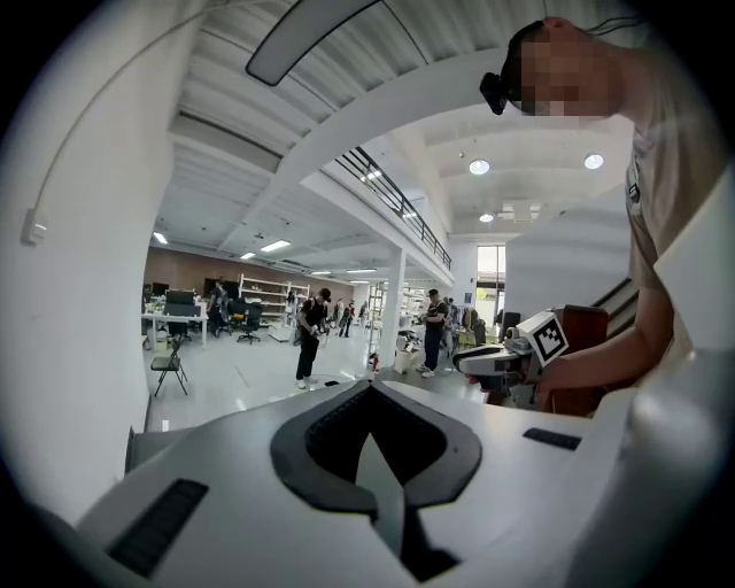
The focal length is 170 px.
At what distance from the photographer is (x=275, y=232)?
3704 mm

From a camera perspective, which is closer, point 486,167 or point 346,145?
point 346,145

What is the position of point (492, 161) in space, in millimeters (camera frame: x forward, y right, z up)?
(3828, 3868, 4151)

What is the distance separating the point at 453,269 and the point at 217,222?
340.52 inches

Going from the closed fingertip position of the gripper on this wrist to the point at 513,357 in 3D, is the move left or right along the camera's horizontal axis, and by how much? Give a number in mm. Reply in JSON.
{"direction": "right", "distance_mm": 237}

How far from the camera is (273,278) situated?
5.765 metres

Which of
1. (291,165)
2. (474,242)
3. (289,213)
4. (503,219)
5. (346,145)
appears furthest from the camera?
(474,242)

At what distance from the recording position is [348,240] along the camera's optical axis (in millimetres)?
3825

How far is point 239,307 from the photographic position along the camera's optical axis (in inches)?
205.46

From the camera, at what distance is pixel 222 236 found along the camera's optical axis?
385.2 cm

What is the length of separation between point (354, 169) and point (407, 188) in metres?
3.386

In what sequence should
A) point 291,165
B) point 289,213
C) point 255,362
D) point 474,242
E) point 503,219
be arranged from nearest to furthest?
point 291,165
point 289,213
point 255,362
point 503,219
point 474,242

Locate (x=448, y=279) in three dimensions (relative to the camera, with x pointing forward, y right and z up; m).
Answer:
(6.826, 3.438, 0.701)

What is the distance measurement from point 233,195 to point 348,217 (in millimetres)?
1868

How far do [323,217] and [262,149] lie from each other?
1625 mm

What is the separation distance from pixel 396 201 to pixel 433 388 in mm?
3979

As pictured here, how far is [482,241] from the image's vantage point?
6.868m

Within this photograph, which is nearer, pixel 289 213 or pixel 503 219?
pixel 289 213

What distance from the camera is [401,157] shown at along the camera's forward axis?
12.608ft

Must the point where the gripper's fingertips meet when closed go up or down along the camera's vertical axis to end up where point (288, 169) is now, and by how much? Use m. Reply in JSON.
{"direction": "up", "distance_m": 1.273}

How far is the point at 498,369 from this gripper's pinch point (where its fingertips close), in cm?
25.8

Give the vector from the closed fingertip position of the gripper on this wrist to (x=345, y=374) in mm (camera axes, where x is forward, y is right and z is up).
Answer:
(3228, -427, -1541)

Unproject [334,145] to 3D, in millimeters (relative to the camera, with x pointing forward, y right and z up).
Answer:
(1062, -234, 1146)

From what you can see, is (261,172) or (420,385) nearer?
(261,172)

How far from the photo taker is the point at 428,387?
8.308 feet

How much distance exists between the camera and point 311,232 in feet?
11.961

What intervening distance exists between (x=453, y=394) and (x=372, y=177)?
4063mm
